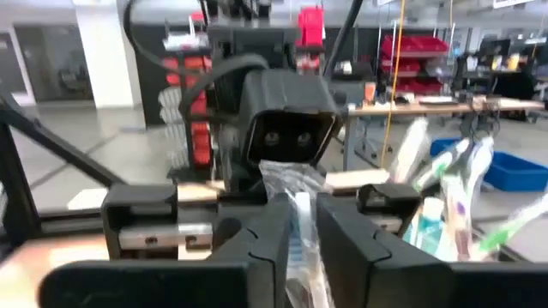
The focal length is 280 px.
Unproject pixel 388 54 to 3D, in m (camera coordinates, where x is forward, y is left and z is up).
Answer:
(4.594, -1.895, 1.652)

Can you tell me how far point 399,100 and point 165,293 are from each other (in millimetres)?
2514

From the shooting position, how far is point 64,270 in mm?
35

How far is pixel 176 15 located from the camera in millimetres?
3744

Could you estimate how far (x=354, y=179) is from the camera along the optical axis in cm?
67.6

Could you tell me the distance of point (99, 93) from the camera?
478.1 centimetres

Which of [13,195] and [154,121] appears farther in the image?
[154,121]

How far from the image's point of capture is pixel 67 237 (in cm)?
46.7

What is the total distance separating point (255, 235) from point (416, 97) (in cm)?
266.3

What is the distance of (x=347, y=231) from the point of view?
7.3cm

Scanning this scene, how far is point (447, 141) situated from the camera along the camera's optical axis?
3.078m

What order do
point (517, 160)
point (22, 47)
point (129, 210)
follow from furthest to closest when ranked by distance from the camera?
point (22, 47), point (517, 160), point (129, 210)

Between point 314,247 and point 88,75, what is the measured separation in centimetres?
575.6

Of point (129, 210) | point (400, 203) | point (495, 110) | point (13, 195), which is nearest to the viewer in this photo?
point (129, 210)

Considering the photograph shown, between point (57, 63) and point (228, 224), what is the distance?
235.02 inches

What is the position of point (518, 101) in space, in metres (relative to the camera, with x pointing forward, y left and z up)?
(2.301, -2.054, 0.440)

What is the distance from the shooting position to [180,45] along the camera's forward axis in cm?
231.3

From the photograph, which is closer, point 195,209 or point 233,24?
point 233,24

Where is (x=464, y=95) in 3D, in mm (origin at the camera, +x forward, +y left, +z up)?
(2292, -1589, 486)

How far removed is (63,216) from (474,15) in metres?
6.161

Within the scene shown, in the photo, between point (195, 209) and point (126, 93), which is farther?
point (126, 93)

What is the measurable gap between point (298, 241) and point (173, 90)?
8.458ft

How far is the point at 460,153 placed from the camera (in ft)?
1.126
